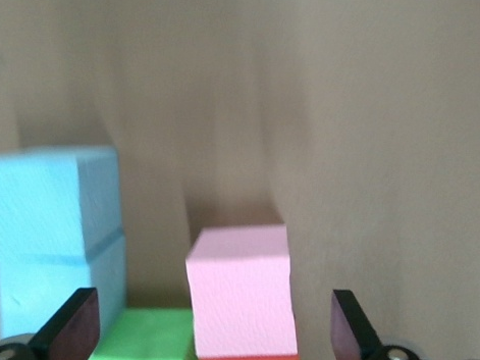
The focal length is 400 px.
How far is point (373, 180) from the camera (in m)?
0.269
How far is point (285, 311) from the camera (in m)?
0.214
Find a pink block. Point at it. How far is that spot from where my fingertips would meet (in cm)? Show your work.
Where the fingertips would meet: at (214, 311), depth ≈ 16.4 cm
Pink block: at (237, 265), depth ≈ 21.2 cm
Ahead = object depth - fingertip depth = 21.2 - 16.4 = 4.8 cm
Right of the fingertips ≈ 0.9 cm
Down from the fingertips ≈ -0.7 cm
Straight-line distance = sqrt(ahead^2 + right^2 + down^2) = sqrt(4.8^2 + 0.9^2 + (-0.7)^2) = 4.9 cm
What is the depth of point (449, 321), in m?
0.277
